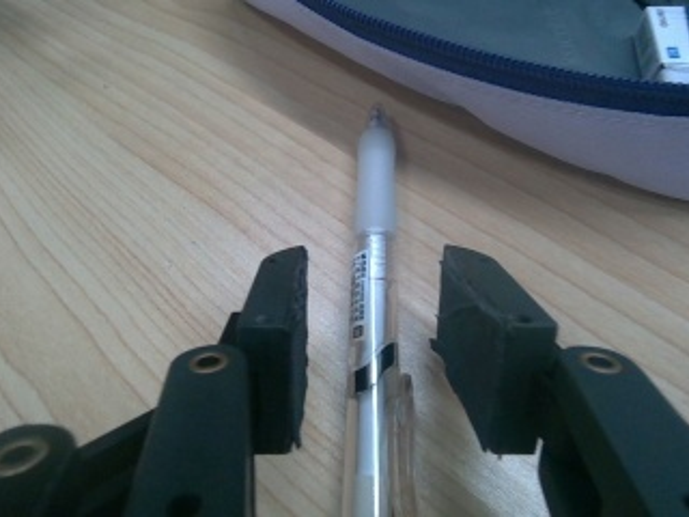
1. Which is the more distant of the small white eraser at (681, 42) and the pencil case at (569, 98)? Tell me briefly.
That's the small white eraser.
2. Which is closer to the camera if you compare point (575, 218) and point (444, 294)? Tell me briefly.
Point (444, 294) is nearer the lens.
3. From this vantage point, how far off is point (285, 117)? Roughly is fine. Tell me briefly.
Approximately 0.16 m.
4. Camera-to-point (388, 128) range? Roughly is fine. Tell me briefly.
Point (388, 128) sits about 0.15 m away.
